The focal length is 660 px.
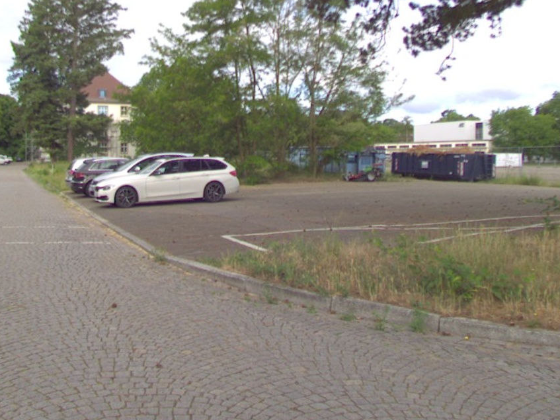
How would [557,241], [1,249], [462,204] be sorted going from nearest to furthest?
[557,241] → [1,249] → [462,204]

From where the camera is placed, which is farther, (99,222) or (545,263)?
(99,222)

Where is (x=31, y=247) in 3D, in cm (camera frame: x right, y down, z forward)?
(-403, 62, 1037)

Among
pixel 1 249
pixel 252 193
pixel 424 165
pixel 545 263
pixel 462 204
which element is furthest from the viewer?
pixel 424 165

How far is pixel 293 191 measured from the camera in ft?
80.3

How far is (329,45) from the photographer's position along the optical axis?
111 feet

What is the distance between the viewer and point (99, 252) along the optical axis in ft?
33.3

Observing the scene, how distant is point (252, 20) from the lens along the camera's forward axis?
28533 mm

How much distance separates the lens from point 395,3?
50.1ft

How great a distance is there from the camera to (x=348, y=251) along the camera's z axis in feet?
27.2

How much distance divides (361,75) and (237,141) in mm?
6446

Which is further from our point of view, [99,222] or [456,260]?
[99,222]

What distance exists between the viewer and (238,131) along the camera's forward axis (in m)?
31.1

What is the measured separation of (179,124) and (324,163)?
7452 millimetres

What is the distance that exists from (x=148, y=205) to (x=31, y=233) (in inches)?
297

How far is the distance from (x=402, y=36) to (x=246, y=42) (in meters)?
12.0

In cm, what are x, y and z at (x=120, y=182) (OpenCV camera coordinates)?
(-473, -75, 1920)

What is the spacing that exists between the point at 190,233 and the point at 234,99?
19.5 m

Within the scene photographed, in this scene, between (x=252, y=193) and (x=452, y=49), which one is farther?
(x=252, y=193)

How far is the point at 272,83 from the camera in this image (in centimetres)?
2848

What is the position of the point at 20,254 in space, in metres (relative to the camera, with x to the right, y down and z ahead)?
(-3.95, 0.68, 9.72)

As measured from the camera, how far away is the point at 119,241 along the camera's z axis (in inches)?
472

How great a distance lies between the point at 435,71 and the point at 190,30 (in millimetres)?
18271
